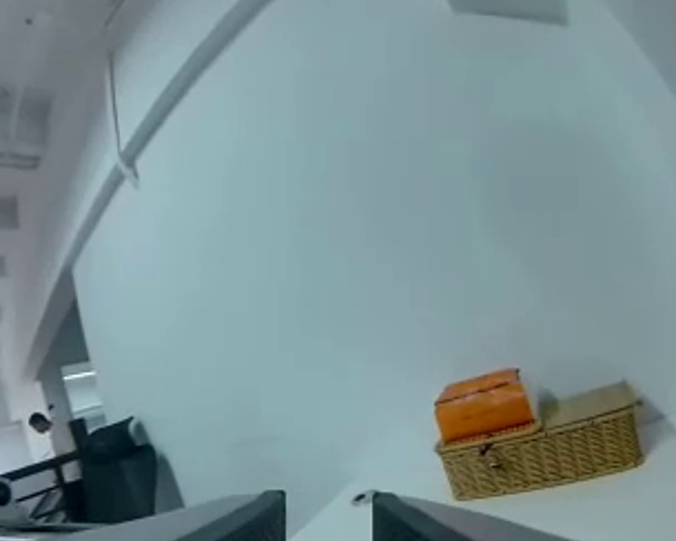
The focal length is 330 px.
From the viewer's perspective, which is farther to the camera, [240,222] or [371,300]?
[240,222]

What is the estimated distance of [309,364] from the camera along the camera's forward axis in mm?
787

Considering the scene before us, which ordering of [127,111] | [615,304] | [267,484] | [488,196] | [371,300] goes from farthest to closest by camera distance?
[127,111] → [267,484] → [371,300] → [488,196] → [615,304]

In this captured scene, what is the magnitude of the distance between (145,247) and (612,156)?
142.3cm

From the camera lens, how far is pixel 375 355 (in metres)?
0.694

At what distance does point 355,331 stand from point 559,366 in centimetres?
41.1

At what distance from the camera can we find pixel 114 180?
4.390 feet

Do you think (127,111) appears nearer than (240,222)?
No

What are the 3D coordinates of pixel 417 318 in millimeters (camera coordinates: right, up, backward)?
(159, -93, -648)

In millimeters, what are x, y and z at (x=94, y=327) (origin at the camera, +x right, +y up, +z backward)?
(-1332, -272, -1563)

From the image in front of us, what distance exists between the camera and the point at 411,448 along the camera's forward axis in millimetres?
640

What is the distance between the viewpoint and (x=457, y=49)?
61.4 centimetres

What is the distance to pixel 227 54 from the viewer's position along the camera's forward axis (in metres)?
0.983

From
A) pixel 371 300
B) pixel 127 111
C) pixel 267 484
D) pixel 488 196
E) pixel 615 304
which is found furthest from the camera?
pixel 127 111

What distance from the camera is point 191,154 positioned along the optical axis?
1059 mm

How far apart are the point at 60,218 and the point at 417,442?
2295mm

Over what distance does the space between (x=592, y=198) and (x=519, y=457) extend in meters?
0.434

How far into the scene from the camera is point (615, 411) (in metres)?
0.355

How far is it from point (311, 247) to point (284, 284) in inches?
4.79

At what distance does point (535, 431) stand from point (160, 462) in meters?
1.470

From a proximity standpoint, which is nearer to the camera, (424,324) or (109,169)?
(424,324)

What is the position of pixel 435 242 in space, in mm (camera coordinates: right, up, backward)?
(187, 55, -635)

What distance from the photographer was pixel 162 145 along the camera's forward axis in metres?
1.163
